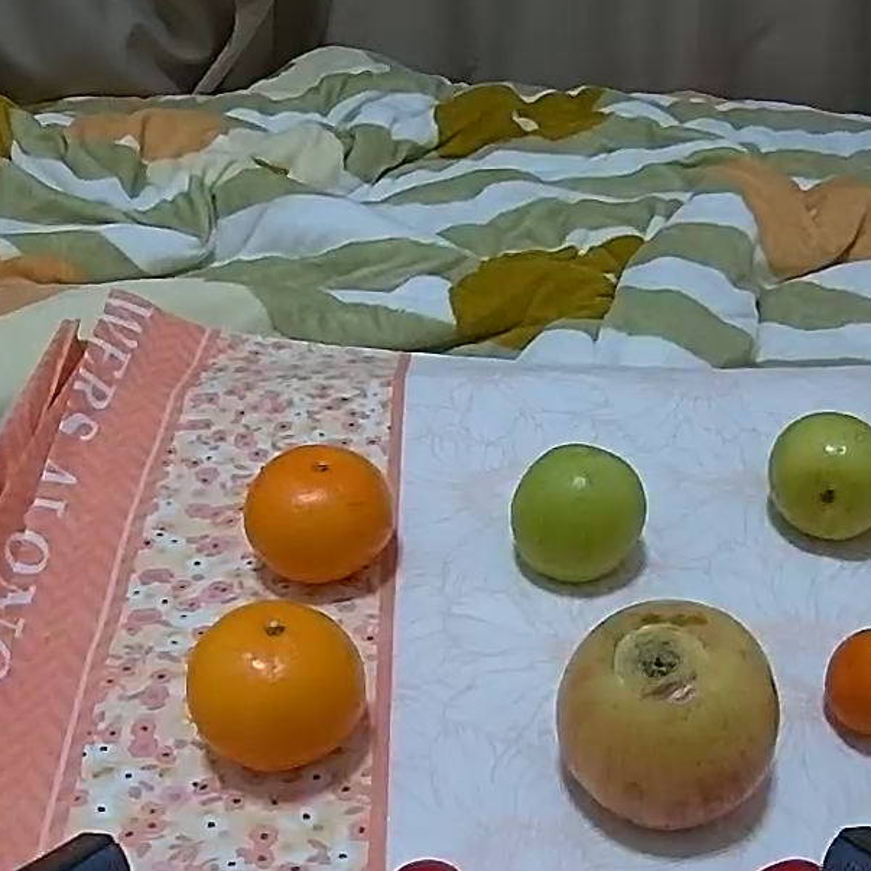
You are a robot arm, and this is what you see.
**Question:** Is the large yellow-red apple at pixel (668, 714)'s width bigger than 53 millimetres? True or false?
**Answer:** True.

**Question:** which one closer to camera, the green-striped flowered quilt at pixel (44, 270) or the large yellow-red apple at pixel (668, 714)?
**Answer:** large yellow-red apple

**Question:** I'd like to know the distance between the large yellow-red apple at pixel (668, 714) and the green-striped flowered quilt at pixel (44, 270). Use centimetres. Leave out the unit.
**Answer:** 87.2

